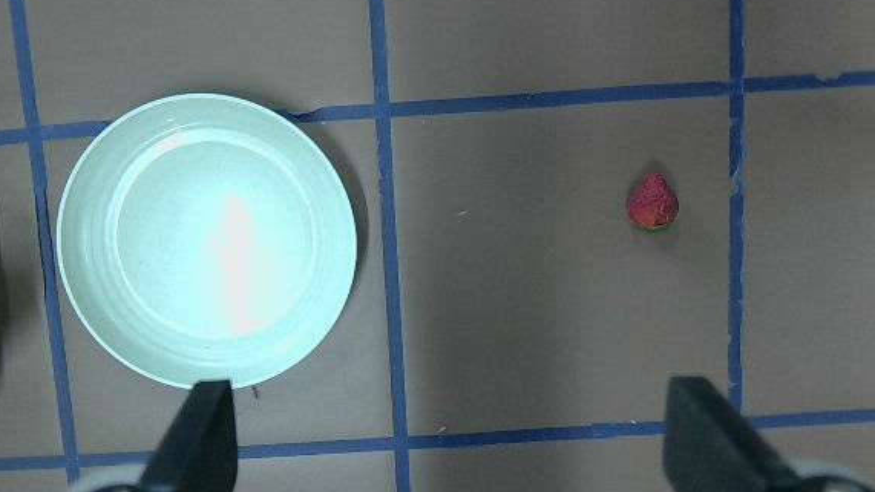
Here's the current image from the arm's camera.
Left or right of the claw is the plate located at 209,238?
left

What distance is the plate located at 209,238 from the camera at?
~0.489 m

